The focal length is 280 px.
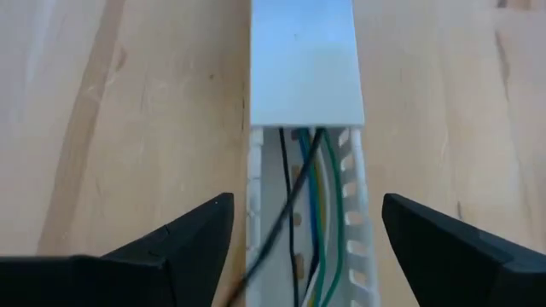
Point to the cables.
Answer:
(317, 213)

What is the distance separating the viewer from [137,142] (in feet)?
0.534

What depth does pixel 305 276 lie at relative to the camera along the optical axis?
0.504 ft

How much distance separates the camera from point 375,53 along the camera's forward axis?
192 mm

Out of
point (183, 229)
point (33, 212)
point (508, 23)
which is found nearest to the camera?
point (183, 229)

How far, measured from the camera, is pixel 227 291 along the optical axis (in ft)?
0.488

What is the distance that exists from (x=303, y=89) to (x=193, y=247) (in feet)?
0.277

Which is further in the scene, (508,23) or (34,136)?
(508,23)

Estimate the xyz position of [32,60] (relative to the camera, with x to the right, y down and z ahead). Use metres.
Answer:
(-0.149, -0.059, 0.168)

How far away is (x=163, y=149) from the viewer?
163 millimetres

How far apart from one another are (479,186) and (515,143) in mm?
44

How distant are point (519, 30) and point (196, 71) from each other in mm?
243

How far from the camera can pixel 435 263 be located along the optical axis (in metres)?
0.066

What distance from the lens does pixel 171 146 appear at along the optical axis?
0.164 metres

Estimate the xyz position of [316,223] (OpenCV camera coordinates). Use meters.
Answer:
(0.024, 0.039, 0.160)

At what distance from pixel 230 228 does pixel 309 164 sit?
0.075 m

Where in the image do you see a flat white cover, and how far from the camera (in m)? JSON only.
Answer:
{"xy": [306, 65], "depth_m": 0.127}

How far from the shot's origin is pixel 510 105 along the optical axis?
193mm

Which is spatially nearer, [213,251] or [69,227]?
[213,251]
